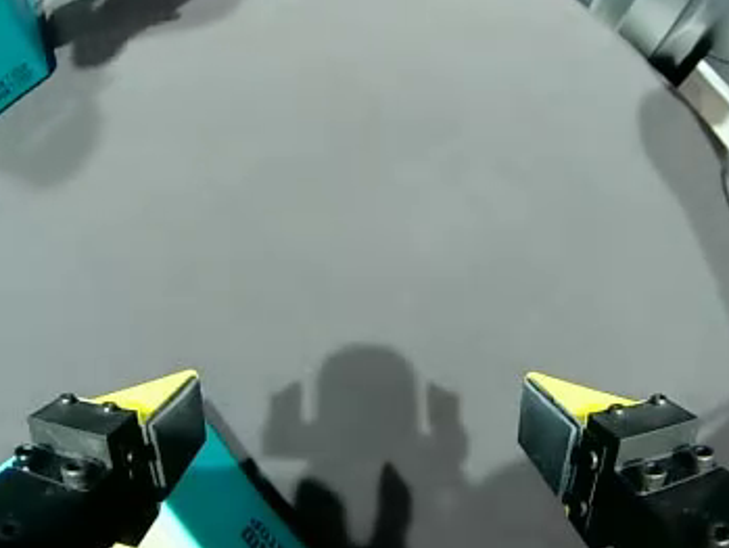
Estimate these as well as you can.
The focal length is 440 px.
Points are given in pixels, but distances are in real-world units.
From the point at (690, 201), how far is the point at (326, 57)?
16.0 inches
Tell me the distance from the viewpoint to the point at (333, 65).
15.2 inches
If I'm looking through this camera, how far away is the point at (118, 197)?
13.1 inches
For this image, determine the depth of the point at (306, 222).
13.3 inches
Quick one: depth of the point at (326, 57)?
15.3 inches
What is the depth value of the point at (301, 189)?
13.6 inches
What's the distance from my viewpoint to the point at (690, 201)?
14.5 inches
